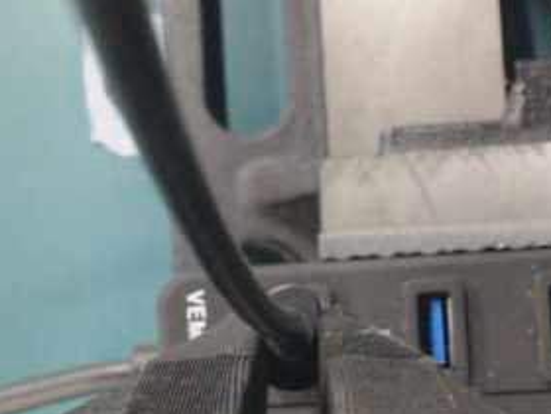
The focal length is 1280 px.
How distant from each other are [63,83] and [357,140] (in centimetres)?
7.1

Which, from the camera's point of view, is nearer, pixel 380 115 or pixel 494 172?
pixel 494 172

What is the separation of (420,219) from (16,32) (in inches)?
4.35

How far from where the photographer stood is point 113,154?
10.58 inches

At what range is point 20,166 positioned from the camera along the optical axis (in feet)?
0.89

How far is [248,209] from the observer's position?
0.25 m

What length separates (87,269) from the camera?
265 mm

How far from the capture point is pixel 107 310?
263 mm

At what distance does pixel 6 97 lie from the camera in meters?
0.27

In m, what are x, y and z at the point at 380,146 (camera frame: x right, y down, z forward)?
(0.018, -0.010, 0.216)

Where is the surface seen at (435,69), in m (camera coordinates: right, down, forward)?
(0.029, -0.025, 0.237)

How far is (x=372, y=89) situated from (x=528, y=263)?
0.05 metres

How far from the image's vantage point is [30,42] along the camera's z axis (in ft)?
0.90

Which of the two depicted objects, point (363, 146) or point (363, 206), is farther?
point (363, 146)

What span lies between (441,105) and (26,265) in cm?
9.3

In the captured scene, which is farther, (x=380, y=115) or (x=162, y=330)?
(x=380, y=115)

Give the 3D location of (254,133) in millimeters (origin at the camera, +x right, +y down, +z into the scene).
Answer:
(-4, -15, 267)

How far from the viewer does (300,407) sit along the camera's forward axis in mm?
201

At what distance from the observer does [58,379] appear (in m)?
0.21
